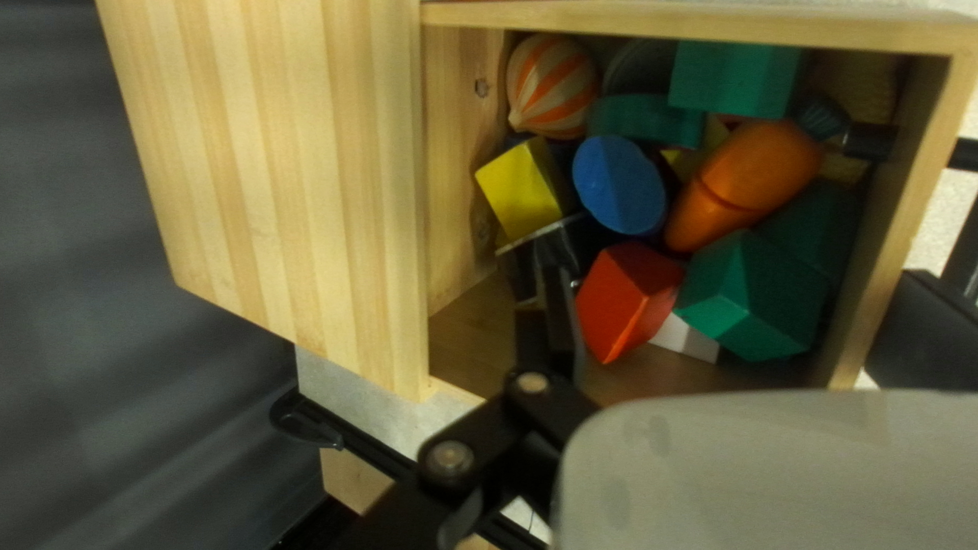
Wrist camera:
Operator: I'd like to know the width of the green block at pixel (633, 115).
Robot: 1.6 centimeters
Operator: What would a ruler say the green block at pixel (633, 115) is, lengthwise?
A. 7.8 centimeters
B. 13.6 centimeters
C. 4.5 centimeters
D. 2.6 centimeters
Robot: C. 4.5 centimeters
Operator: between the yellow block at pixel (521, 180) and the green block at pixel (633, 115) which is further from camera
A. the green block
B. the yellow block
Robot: B. the yellow block
